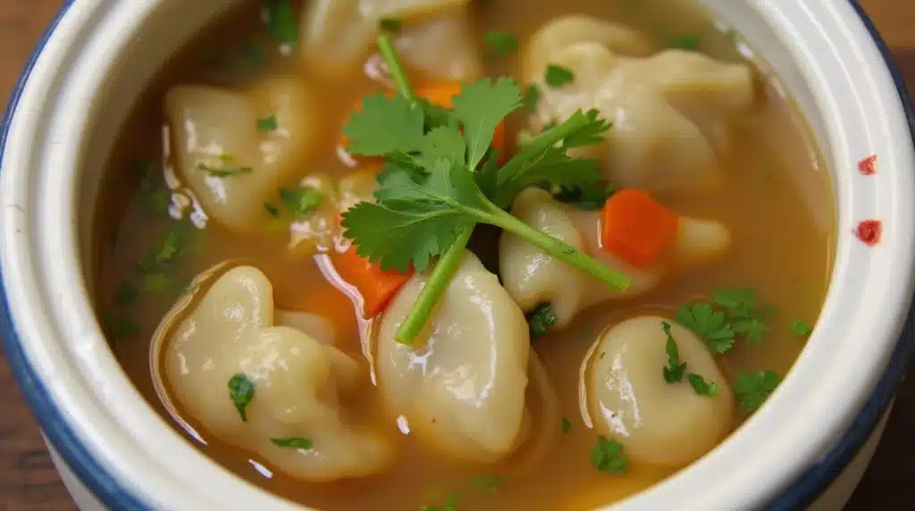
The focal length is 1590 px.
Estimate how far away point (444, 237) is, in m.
0.272
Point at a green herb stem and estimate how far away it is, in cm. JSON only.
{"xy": [558, 247], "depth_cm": 26.9}
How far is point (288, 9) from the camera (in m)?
0.319
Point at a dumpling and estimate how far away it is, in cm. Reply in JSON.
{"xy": [277, 381], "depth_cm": 26.8}
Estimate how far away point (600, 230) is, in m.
0.285
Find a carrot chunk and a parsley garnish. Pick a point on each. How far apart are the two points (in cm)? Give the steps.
Carrot chunk: pixel (369, 280), depth ≈ 28.4 cm
Parsley garnish: pixel (454, 180), depth ≈ 26.9 cm
Gap across the image ≈ 2.3 cm
Depth gap = 28.4 - 26.9 = 1.5 cm
Total distance = √(gap across the image² + depth gap²) = √(2.3² + 1.5²) = 2.7 cm
